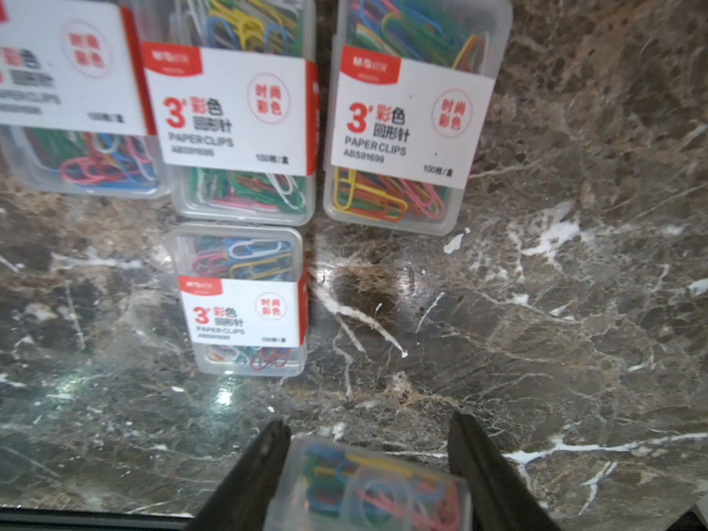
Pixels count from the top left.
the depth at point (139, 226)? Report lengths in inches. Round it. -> 6 in.
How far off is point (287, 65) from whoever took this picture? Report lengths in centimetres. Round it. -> 9 cm.
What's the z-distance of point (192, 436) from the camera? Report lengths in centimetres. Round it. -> 21 cm.
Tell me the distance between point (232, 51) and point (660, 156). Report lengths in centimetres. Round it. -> 17 cm.
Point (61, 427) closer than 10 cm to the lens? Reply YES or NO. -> NO.
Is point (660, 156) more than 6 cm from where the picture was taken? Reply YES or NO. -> YES.
